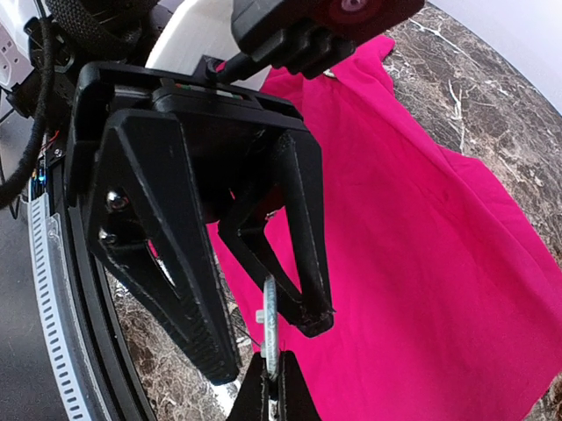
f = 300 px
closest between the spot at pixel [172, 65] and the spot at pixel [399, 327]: spot at pixel [172, 65]
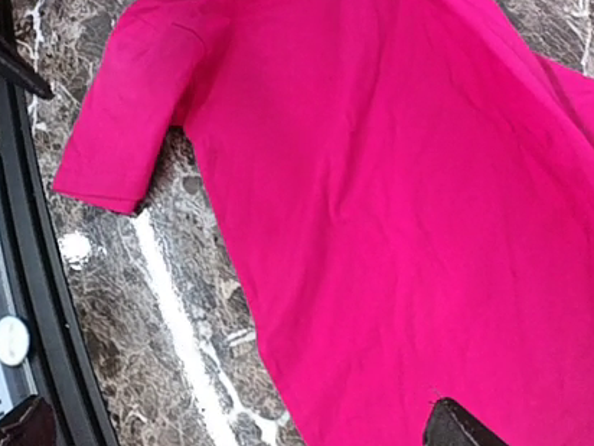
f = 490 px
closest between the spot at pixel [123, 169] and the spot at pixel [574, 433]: spot at pixel [574, 433]
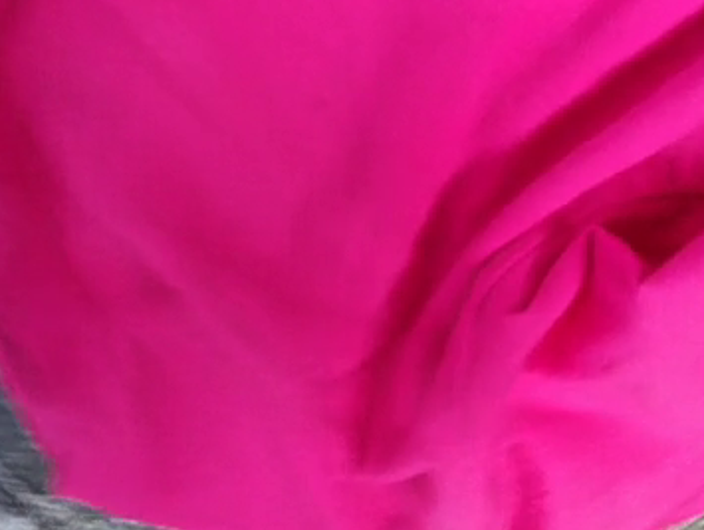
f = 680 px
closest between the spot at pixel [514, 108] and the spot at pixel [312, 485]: spot at pixel [514, 108]
